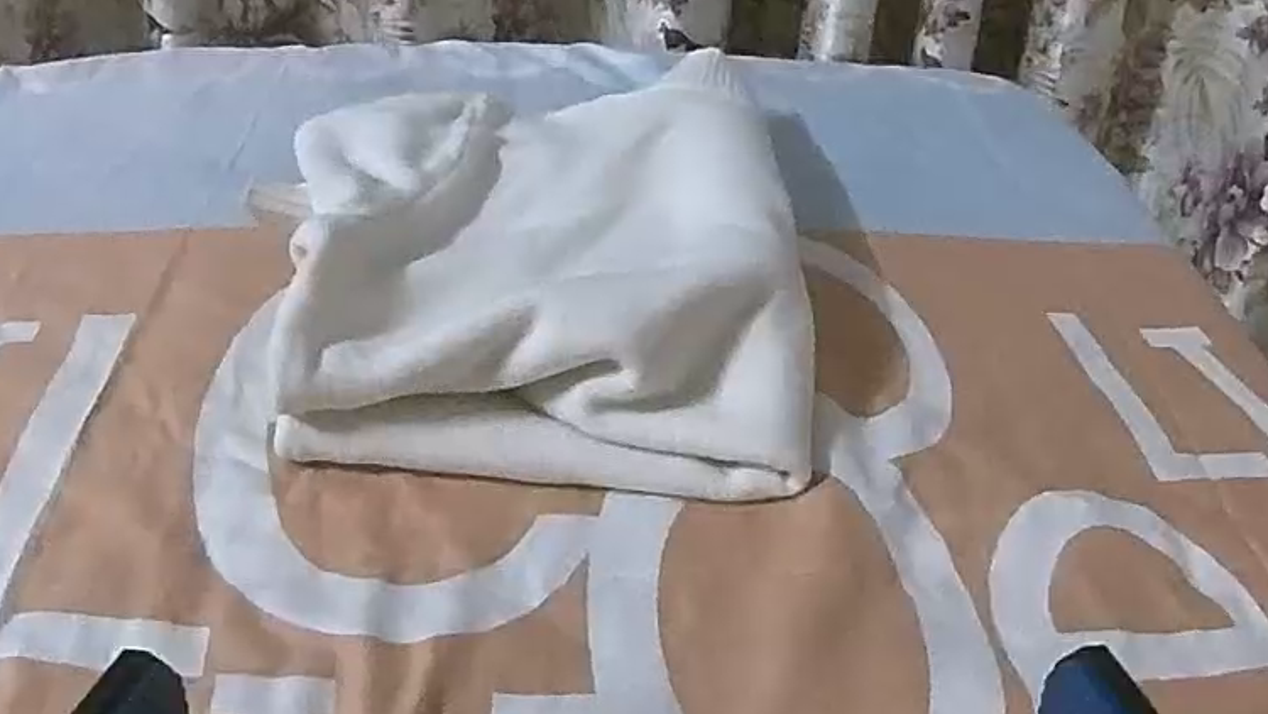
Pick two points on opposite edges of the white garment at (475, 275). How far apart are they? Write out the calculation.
True size: about 17.5 cm
Opposite edges: (295, 275), (802, 275)
Size in the image = 802 - 295 = 507 px
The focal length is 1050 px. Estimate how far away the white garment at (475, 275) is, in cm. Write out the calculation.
Distance from the camera = focal length * true size / size in the image = 1050 * 17.5 / 507 = 36.2 cm
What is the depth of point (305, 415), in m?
0.343
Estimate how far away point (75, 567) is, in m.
0.299
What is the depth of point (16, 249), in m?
0.450
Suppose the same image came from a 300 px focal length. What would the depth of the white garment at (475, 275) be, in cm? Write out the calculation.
Distance from the camera = focal length * true size / size in the image = 300 * 17.5 / 507 = 10.4 cm
